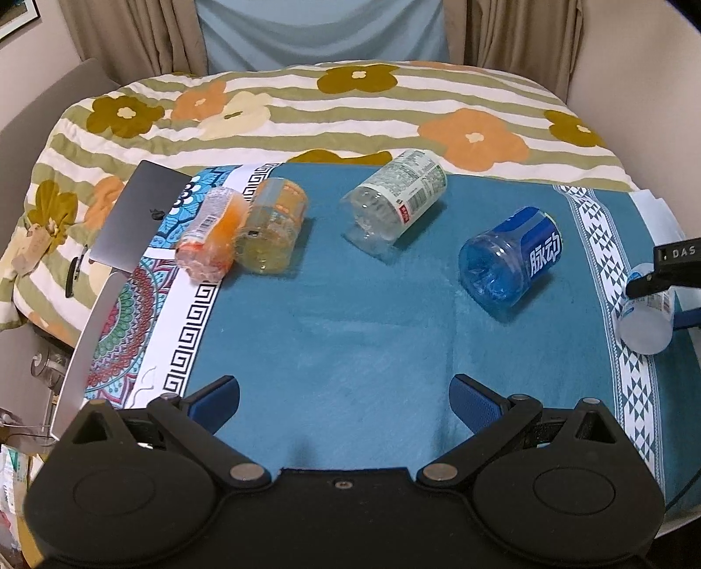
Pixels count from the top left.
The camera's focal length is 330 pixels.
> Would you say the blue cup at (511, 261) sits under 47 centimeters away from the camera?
yes
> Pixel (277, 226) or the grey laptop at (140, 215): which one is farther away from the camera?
the grey laptop at (140, 215)
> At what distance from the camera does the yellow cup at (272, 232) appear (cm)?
roughly 27.4 centimeters
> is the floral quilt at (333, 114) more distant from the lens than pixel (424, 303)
yes
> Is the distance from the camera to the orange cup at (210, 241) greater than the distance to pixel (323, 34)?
no
